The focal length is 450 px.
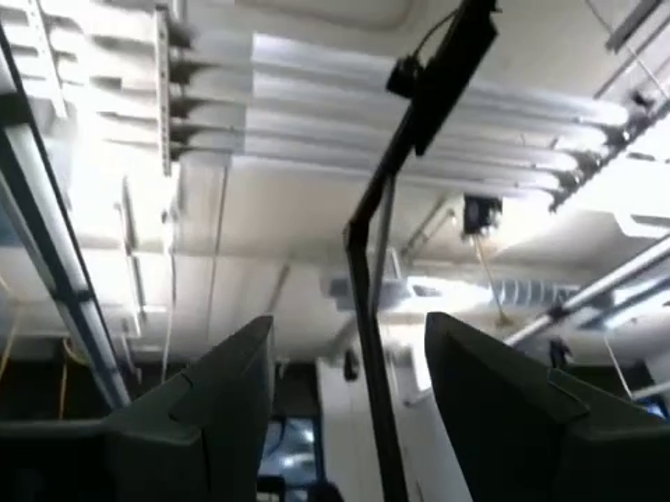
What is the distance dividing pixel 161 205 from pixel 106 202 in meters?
0.219

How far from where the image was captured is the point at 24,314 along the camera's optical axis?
2.557 m

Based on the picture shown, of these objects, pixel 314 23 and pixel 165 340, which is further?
pixel 165 340

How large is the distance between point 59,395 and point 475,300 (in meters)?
2.767

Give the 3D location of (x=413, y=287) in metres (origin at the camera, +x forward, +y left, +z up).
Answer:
(2.211, -0.376, -0.178)

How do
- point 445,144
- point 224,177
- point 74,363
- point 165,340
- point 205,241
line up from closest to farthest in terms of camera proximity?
point 445,144 → point 224,177 → point 205,241 → point 165,340 → point 74,363

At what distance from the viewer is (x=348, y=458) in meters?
2.990

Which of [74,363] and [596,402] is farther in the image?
[74,363]

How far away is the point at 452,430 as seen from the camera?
0.299ft

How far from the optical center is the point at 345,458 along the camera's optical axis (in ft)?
9.793

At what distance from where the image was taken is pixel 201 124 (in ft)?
4.229

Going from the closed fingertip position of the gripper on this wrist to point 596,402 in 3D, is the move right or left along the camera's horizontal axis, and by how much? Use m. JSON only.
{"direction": "right", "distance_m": 0.034}

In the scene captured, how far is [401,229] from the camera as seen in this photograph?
2109mm

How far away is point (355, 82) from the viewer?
4.004 feet

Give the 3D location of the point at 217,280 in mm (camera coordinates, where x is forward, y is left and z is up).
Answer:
(2282, 606, -153)

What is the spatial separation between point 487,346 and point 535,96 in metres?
1.462

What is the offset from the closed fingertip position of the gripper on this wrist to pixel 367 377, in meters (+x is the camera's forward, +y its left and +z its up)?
(0.805, -0.062, -0.234)

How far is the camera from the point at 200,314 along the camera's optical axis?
8.295ft

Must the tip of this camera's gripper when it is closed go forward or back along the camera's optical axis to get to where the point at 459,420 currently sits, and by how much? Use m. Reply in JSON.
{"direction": "back", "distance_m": 0.021}

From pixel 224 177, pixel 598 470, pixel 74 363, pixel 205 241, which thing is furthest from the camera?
pixel 74 363

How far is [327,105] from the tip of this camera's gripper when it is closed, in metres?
1.236

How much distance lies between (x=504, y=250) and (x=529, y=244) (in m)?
0.118

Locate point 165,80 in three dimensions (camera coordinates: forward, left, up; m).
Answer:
(1.158, 0.446, 0.449)

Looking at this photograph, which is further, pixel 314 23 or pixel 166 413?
pixel 314 23

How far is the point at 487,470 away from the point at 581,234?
2.442 metres

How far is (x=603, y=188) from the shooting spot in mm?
1715

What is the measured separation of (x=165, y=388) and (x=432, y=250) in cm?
223.4
